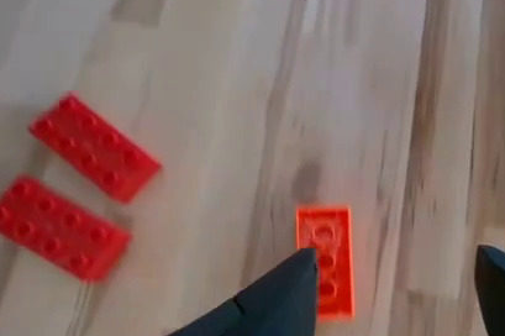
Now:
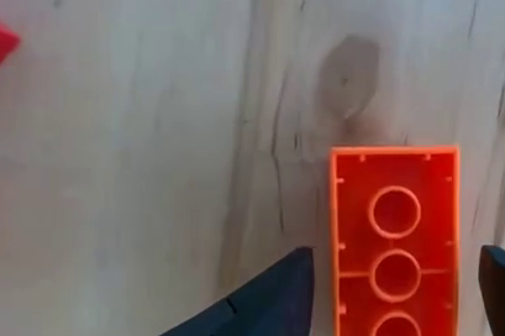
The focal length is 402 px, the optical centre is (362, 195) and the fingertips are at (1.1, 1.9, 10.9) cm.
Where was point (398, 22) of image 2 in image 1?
[329, 155]
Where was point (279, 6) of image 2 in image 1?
[276, 149]
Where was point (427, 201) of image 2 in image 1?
[338, 234]
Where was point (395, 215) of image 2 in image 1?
[325, 240]
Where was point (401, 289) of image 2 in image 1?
[328, 270]
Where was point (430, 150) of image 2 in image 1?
[337, 208]
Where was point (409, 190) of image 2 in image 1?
[331, 229]
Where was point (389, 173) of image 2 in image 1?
[322, 221]
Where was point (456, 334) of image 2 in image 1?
[351, 289]
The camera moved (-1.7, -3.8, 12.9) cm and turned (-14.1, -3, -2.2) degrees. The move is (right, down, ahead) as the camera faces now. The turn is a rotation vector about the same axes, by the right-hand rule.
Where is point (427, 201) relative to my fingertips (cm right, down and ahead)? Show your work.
In image 1: (338, 234)
Lens distortion: small
With the camera's turn undone = (338, 234) rotated by (14.1, 3, 2.2) degrees = (360, 134)
Parallax in x = 360 - 427 = -67 px
Pixels from centre = 360 - 362 = -2 px
Depth = (focal length * move right - pixels from centre * move ahead) / parallax = (402 * (-1.7) - (-2) * 12.9) / (-67) = (-683.4 - (-25.8)) / (-67) = -657.6 / (-67) = 9.8 cm
Right of the camera = (x - centre x) * depth / focal length = (427 - 362) * 9.8 / 402 = 1.6 cm
Down from the camera = (y - centre y) * depth / focal length = (201 - 195) * 9.8 / 402 = 0.1 cm
From the fingertips = (right, down, depth) - fingertips = (1.6, 0.1, 9.8) - (1.1, 1.9, 10.9) = (0.5, -1.8, -1.1) cm
Would the fingertips close on that exact spot? no
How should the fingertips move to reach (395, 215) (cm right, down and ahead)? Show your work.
In image 1: (325, 240)
Lens distortion: small
With the camera's turn undone = (325, 240) rotated by (14.1, 3, 2.2) degrees = (346, 140)
Parallax in y = 140 - 215 = -75 px
Pixels from centre = 140 - 195 = -55 px
Depth = (focal length * move down - pixels from centre * move ahead) / parallax = (402 * (-3.8) - (-55) * 12.9) / (-75) = (-1527.6 - (-709.5)) / (-75) = -818.1 / (-75) = 10.9 cm
Right of the camera = (x - centre x) * depth / focal length = (395 - 362) * 10.9 / 402 = 0.9 cm
Down from the camera = (y - centre y) * depth / focal length = (215 - 195) * 10.9 / 402 = 0.5 cm
From the fingertips = (right, down, depth) - fingertips = (0.9, 0.5, 10.9) - (1.1, 1.9, 10.9) = (-0.2, -1.4, 0.0) cm
Would the fingertips close on that exact spot? maybe
